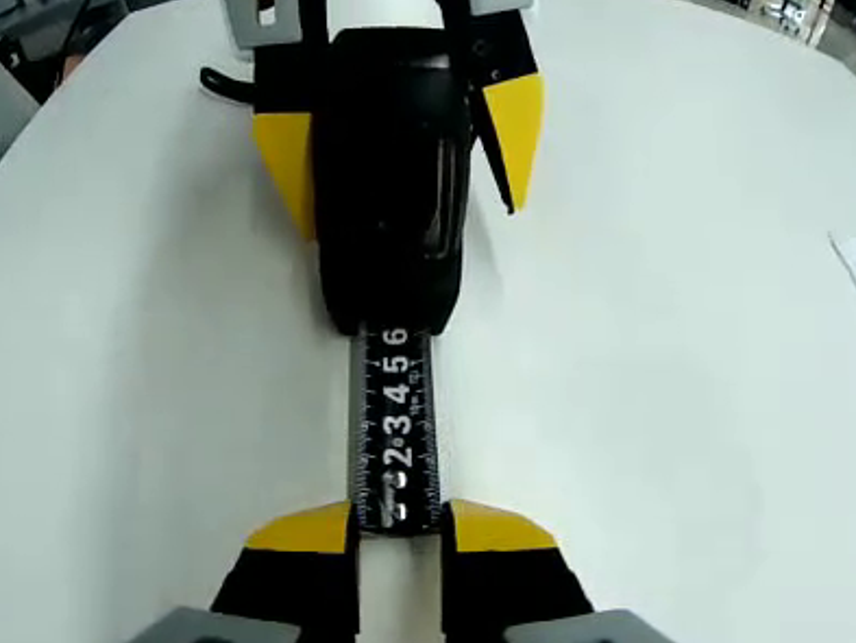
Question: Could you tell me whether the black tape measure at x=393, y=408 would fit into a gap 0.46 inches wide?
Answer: Nope.

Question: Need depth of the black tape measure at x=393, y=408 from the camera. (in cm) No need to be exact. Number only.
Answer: 13

